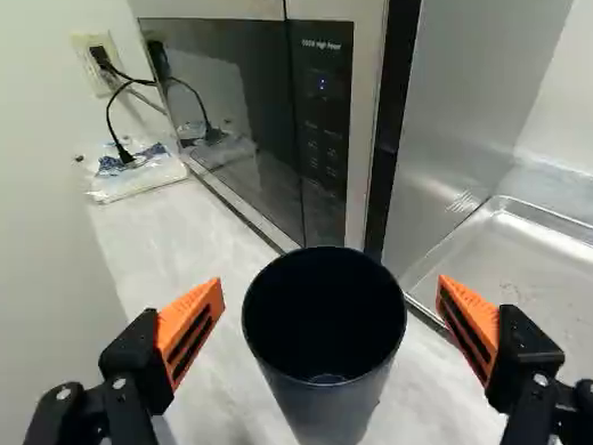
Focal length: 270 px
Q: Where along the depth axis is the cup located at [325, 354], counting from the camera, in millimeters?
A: 240 mm.
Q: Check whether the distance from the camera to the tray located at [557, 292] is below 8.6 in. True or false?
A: False.
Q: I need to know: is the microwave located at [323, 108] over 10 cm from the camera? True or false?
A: True.
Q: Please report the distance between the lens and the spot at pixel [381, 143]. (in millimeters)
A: 177 mm.
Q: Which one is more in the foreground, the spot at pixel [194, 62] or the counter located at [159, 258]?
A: The spot at pixel [194, 62].
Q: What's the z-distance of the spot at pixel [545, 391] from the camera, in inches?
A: 3.4 in.
